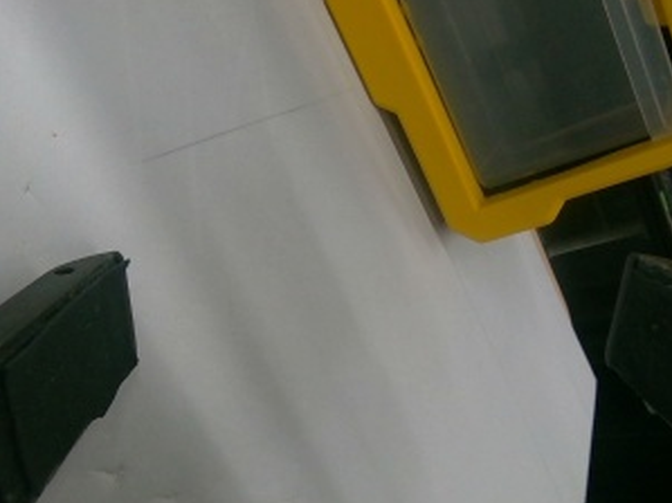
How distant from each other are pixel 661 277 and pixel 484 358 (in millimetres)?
165

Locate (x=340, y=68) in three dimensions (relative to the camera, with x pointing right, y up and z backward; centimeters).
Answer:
(0.2, 7.6, -20.5)

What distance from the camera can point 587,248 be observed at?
1.438 metres

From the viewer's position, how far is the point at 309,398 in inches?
5.42

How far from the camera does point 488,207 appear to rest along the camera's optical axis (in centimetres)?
21.3

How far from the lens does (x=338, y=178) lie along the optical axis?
18.0 centimetres

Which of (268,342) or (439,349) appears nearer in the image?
(268,342)

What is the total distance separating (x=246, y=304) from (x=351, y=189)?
74 millimetres

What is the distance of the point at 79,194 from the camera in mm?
102

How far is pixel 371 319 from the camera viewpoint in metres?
0.173

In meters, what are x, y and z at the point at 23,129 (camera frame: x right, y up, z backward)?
(-0.063, 0.025, -0.096)

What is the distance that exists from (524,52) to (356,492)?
17.2 cm

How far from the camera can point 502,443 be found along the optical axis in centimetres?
22.8

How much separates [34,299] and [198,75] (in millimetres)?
96

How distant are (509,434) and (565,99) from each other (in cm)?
15.5

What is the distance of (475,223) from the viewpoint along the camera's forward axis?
21.9cm

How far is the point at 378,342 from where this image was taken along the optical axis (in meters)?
0.172

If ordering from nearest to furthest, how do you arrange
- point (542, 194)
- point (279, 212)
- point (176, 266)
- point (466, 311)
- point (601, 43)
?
point (176, 266) < point (279, 212) < point (601, 43) < point (542, 194) < point (466, 311)

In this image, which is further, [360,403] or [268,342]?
[360,403]

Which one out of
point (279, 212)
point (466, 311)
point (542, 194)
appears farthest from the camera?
point (466, 311)

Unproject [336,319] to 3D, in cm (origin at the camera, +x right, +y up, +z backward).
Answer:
(0.0, -2.2, -15.7)

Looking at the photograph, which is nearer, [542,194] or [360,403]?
[360,403]
